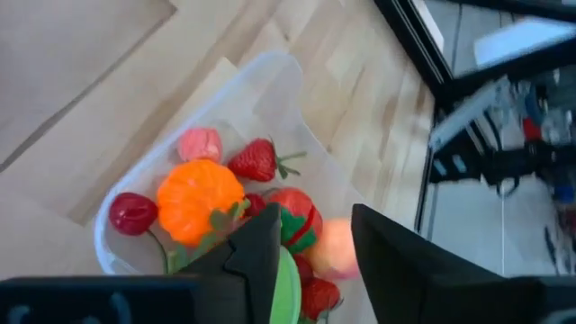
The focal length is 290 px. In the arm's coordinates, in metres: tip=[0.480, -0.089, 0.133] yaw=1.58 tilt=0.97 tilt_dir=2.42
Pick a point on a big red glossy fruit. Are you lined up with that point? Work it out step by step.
Big red glossy fruit: at (132, 212)
Spot straight below the gripper: (216, 229)
Gap right in the image ≈ -0.038 m
Gap up in the image ≈ 0.007 m
Image right, in the arm's axes = (cos(yaw), sin(yaw)) = (cos(1.58), sin(1.58)) = (-0.009, 1.000)
Image up, in the arm's axes = (-sin(yaw), cos(yaw)) = (-1.000, -0.009)
Move = gap right × image right + gap up × image up = -0.038 × (-0.009, 1.000) + 0.007 × (-1.000, -0.009) = (-0.007, -0.038) m
Goal = tip + move = (0.480, -0.089) + (-0.007, -0.038) = (0.473, -0.127) m
Length of the move = √((-0.007)² + (-0.038)²) = 0.039 m
Lined up (within 0.02 m)? 0.039 ≥ 0.02, so no
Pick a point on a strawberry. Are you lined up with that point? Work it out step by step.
Strawberry: at (255, 163)
Spot straight below the gripper: (216, 229)
Gap right in the image ≈ 0.036 m
Gap up in the image ≈ 0.050 m
Image right, in the arm's axes = (cos(yaw), sin(yaw)) = (cos(1.58), sin(1.58)) = (-0.009, 1.000)
Image up, in the arm's axes = (-sin(yaw), cos(yaw)) = (-1.000, -0.009)
Move = gap right × image right + gap up × image up = 0.036 × (-0.009, 1.000) + 0.050 × (-1.000, -0.009) = (-0.050, 0.036) m
Goal = tip + move = (0.480, -0.089) + (-0.050, 0.036) = (0.430, -0.053) m
Length of the move = √((-0.050)² + 0.036²) = 0.062 m
Lined up (within 0.02 m)? 0.062 ≥ 0.02, so no
